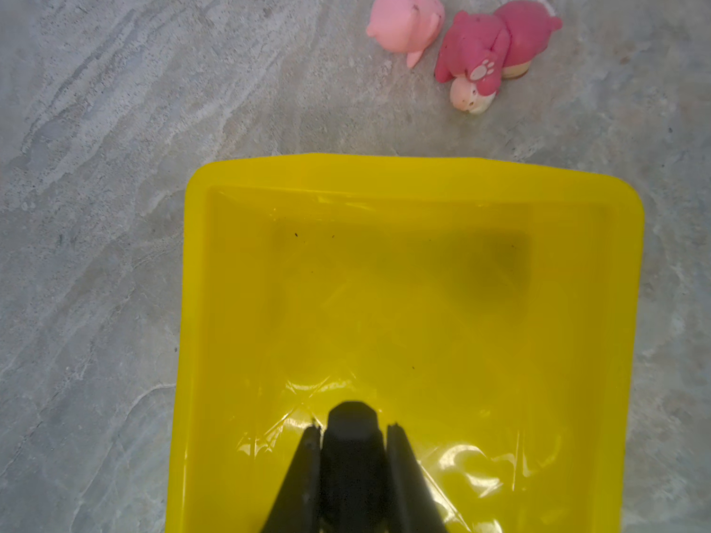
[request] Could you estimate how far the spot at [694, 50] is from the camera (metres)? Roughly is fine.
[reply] Estimated at 0.18 m.
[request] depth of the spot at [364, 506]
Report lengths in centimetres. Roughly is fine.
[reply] Maybe 7 cm.
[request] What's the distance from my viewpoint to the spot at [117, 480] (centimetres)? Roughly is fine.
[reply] It's 23 cm away.
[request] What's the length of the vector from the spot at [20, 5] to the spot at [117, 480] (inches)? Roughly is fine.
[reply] About 14 in apart.
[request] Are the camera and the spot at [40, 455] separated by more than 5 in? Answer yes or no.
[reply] Yes.
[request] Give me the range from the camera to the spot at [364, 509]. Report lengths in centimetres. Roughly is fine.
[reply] Depth: 7 cm.
